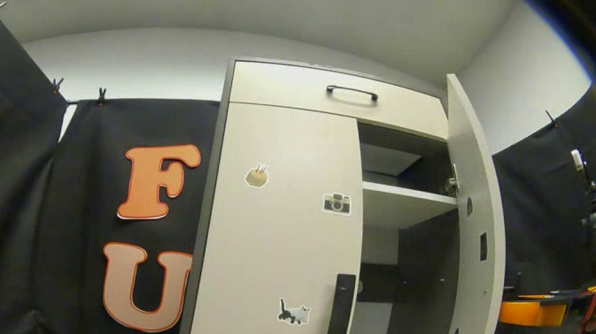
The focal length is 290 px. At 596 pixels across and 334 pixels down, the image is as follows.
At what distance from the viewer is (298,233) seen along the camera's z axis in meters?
0.447

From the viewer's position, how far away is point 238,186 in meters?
0.476

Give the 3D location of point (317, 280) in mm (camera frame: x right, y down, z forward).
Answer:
(39, 195, 410)

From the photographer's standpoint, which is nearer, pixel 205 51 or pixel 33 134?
pixel 33 134

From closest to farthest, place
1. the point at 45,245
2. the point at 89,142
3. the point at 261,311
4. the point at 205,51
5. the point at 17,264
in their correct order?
1. the point at 261,311
2. the point at 17,264
3. the point at 45,245
4. the point at 89,142
5. the point at 205,51

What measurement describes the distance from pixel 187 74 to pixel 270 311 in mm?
1548

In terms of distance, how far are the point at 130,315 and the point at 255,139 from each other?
30.87 inches

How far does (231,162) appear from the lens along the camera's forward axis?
49.8 centimetres

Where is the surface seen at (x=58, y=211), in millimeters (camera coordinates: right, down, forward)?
(-816, 146, 710)

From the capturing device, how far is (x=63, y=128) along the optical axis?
35.48 inches

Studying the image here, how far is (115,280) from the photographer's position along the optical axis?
726 millimetres

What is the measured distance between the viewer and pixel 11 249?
494 millimetres

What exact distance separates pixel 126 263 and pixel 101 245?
12.2 centimetres

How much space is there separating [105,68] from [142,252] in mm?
1403

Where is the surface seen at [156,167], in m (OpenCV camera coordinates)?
(-0.509, -0.010, 0.938)

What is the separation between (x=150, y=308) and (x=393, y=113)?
96.8 centimetres

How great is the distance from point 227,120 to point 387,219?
0.486 meters

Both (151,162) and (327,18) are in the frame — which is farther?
(327,18)

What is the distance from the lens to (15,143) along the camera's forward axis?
0.592 metres

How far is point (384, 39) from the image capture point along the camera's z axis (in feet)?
6.480

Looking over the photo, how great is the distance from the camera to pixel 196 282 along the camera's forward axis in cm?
38.5

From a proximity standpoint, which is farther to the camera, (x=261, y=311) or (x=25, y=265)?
(x=25, y=265)

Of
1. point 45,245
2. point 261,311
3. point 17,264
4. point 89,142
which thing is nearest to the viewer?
point 261,311
